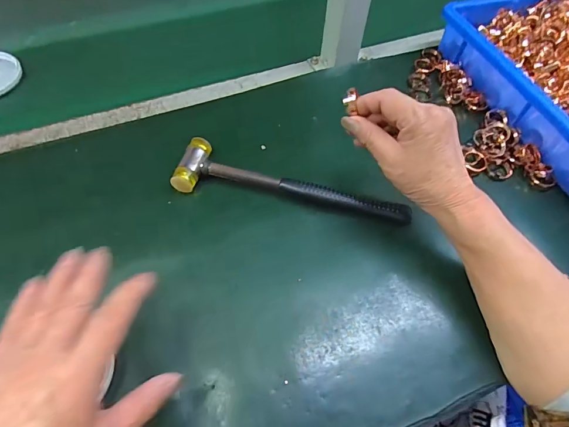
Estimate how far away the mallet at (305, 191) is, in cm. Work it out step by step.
Edges: (171, 175), (411, 209)
Actual size ≈ 24.7 cm
Apparent size = sqrt((411 - 171)^2 + (209 - 175)^2) = 242 px
Focal length ≈ 370 px
Depth = focal length * actual size / apparent size = 370 * 24.7 / 242 = 37.8 cm
